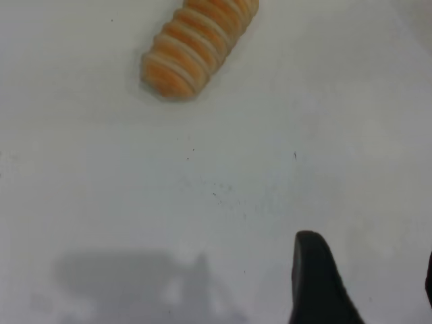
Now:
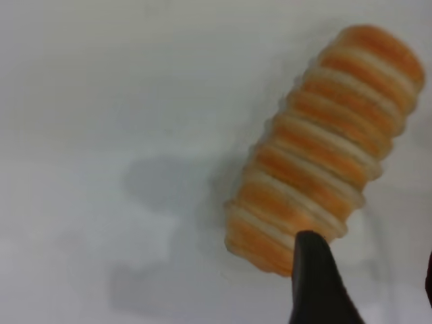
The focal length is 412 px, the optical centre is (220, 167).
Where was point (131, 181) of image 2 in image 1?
[84, 46]
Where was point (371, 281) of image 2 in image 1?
[228, 115]
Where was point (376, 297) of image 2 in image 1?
[230, 123]
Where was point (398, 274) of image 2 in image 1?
[244, 112]
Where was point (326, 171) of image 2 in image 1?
[199, 35]
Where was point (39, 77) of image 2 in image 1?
out of view
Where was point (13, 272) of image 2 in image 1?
[3, 90]
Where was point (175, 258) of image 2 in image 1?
[109, 91]
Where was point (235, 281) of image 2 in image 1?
[146, 108]
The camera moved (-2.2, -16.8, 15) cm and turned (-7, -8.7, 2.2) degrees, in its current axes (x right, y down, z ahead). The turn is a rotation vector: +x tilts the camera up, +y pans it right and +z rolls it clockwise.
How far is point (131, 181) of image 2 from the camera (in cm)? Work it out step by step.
Match in image 1: (84, 46)
Lens distortion: small
Corrected for the turn = (84, 46) rotated by (7, 8.7, -2.2) degrees = (141, -1)
Shift in y = -1 − 181 = -182 px
Pixels from centre = -1 − 167 = -168 px
Depth = (focal length × move down − pixels from centre × move ahead) / shift = (412 × (-16.8) − (-168) × 15) / (-182) = (-6921.6 − (-2520)) / (-182) = -4401.6 / (-182) = 24.2 cm
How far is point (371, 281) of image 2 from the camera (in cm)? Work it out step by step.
Match in image 1: (228, 115)
Lens distortion: small
Corrected for the turn = (228, 115) rotated by (7, 8.7, -2.2) degrees = (289, 60)
Shift in y = 60 − 281 = -221 px
Pixels from centre = 60 − 167 = -107 px
Depth = (focal length × move down − pixels from centre × move ahead) / shift = (412 × (-16.8) − (-107) × 15) / (-221) = (-6921.6 − (-1605)) / (-221) = -5316.6 / (-221) = 24.1 cm
